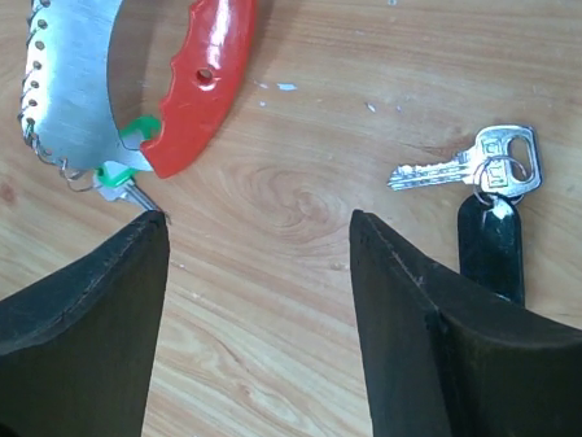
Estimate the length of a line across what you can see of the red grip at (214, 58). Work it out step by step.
Real size ≈ 2.6 cm
Edge pixels: (181, 48), (245, 67)
Apparent size = sqrt((245 - 181)^2 + (67 - 48)^2) = 67 px
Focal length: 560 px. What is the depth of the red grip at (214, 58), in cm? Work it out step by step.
Depth = focal length * real size / apparent size = 560 * 2.6 / 67 = 21.7 cm
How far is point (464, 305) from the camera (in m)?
0.082
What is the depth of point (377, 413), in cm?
11.3
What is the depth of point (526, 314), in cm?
7.9
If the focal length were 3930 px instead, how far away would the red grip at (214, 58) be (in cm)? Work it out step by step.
Depth = focal length * real size / apparent size = 3930 * 2.6 / 67 = 152.5 cm
